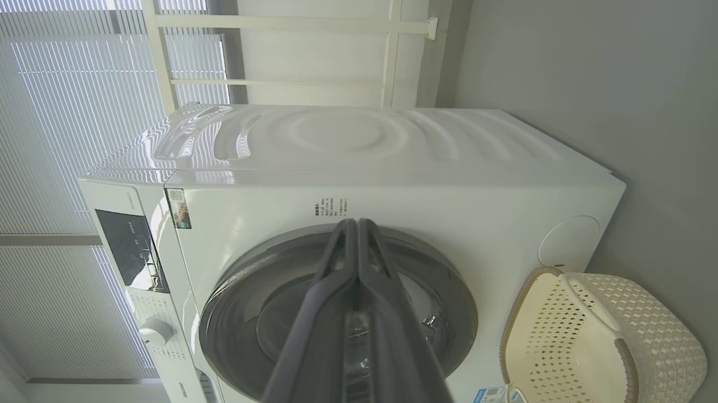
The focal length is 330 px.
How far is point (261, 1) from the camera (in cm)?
117.3
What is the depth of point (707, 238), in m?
0.40
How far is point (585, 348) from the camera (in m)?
0.60
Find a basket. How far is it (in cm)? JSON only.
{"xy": [603, 355], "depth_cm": 56.2}
